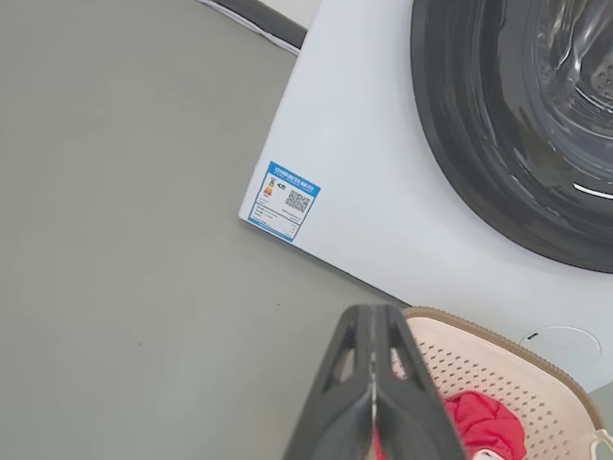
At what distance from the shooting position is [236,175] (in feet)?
2.533

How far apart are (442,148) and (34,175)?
0.507m

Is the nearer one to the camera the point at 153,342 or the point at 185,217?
the point at 153,342

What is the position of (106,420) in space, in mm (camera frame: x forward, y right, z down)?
(503, -199, 191)

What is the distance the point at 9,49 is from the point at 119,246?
389 millimetres

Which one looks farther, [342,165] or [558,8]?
[342,165]

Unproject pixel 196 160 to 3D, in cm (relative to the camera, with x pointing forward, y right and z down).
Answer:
(76.5, -16.5, -10.5)

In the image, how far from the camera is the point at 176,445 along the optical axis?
0.505 meters

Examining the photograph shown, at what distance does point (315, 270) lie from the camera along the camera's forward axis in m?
0.705

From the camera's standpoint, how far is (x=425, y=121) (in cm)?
47.5

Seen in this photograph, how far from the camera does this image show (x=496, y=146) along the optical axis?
477 millimetres

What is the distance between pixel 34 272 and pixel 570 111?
60.5 cm

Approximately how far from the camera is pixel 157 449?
1.636 feet

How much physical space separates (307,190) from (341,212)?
0.051 m

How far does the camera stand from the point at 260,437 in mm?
534

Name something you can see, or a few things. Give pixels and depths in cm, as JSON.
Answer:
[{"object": "basket", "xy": [567, 438], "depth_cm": 51.8}]

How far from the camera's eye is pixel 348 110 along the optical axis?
1.704 feet

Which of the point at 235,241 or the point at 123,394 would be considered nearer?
the point at 123,394
